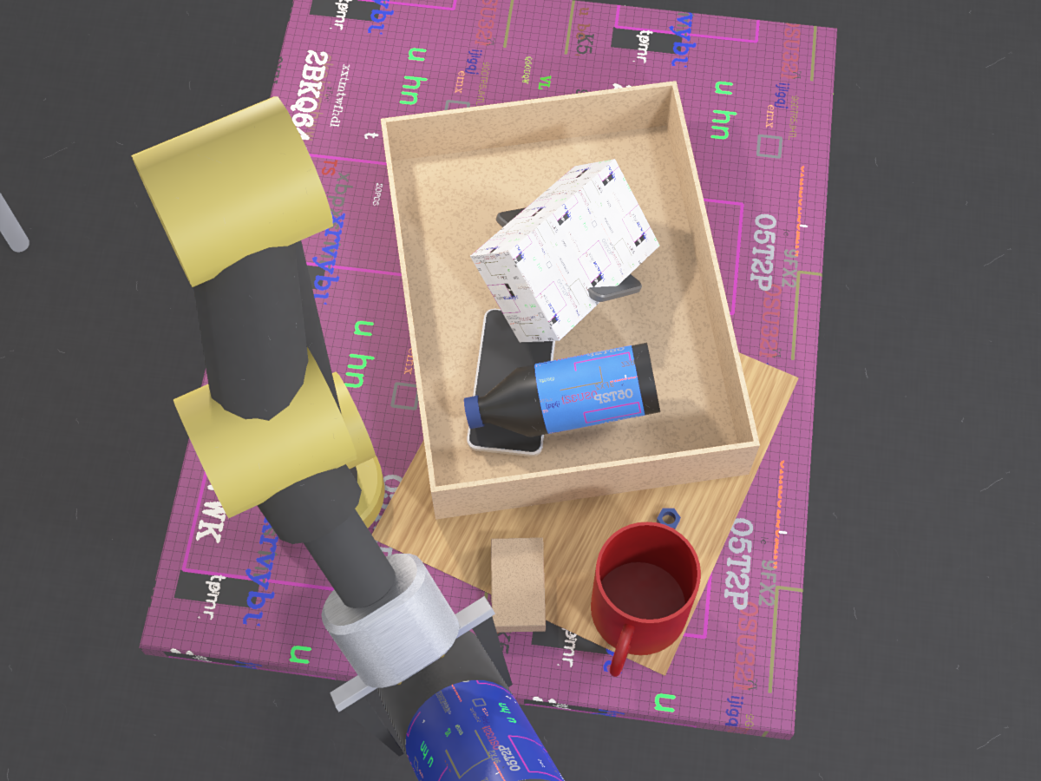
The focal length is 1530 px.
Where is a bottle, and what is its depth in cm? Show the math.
Pixel: (570, 393)
Edge pixels: (466, 413), (653, 377)
Apparent span = √((653 − 466)² + (413 − 377)²) = 190 px
True span ≈ 17.8 cm
Distance = focal length × true span ÷ apparent span = 1530 × 17.8 ÷ 190 = 143.3 cm
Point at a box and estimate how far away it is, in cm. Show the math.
Pixel: (518, 584)
Edge pixels: (516, 538), (519, 631)
Apparent span = √((519 − 516)² + (631 − 538)²) = 93 px
True span ≈ 8.6 cm
Distance = focal length × true span ÷ apparent span = 1530 × 8.6 ÷ 93 = 141.5 cm
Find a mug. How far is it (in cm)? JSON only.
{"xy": [644, 588], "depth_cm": 140.1}
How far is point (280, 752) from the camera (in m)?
1.960
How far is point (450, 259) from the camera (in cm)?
154.1
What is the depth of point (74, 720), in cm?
197.7
